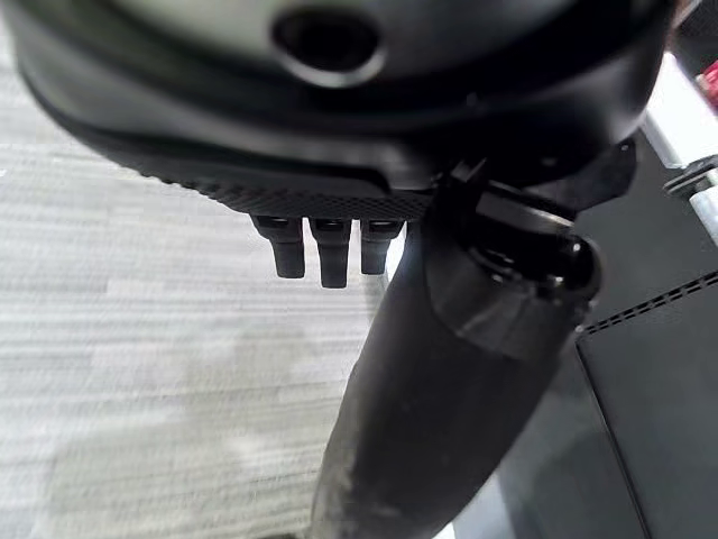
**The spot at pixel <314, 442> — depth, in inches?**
Close to 21.4in.

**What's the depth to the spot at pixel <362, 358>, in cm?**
Approximately 7.5cm.

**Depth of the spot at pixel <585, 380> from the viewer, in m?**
I'd say 0.581m.

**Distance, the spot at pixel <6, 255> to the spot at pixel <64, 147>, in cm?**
Somewhere around 22.9cm.

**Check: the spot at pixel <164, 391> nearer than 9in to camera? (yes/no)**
No

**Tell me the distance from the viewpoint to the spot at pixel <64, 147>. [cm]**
Around 61.5cm.

